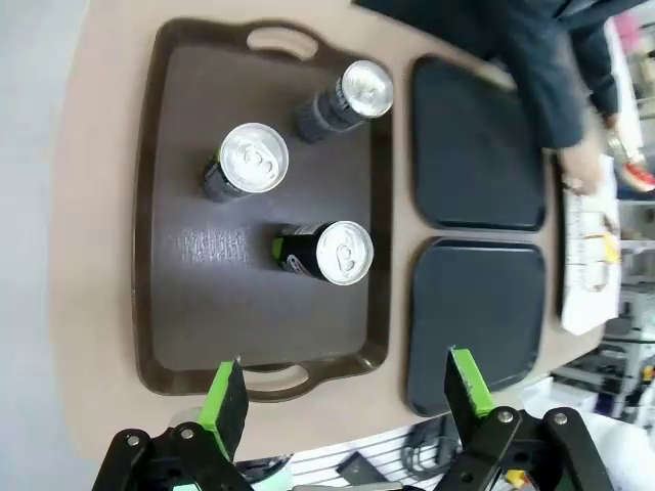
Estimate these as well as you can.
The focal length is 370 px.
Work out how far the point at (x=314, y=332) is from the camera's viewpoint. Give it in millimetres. about 421 millimetres
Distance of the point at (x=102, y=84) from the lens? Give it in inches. about 11.4 inches
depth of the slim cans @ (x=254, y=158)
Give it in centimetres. about 25.7 centimetres
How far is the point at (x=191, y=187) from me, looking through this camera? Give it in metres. about 0.345 metres
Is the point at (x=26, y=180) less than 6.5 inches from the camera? no
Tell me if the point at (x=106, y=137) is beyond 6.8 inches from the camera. yes
